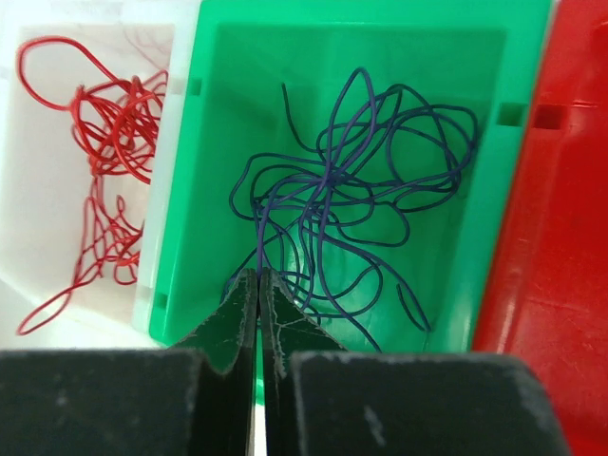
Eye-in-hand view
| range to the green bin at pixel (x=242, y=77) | 7.0 inches |
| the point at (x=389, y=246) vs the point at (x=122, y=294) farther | The point at (x=122, y=294) |
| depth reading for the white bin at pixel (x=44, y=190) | 8.3 inches |
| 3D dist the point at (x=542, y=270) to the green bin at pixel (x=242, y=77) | 6.2 inches |
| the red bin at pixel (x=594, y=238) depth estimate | 7.4 inches |
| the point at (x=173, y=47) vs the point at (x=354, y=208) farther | The point at (x=354, y=208) |
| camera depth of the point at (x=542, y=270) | 7.6 inches |
